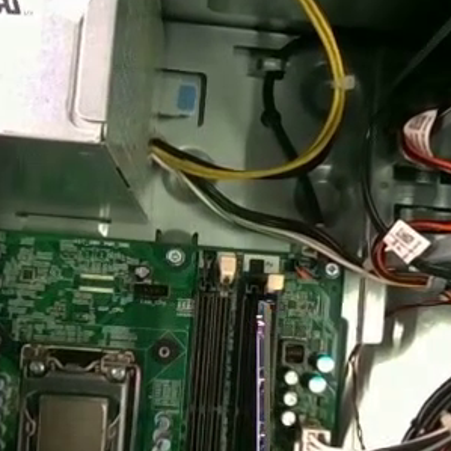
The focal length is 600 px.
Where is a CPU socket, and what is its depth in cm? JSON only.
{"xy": [77, 394], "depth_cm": 26.4}
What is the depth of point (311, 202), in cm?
28.8
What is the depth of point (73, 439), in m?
0.26
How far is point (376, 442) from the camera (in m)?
0.29
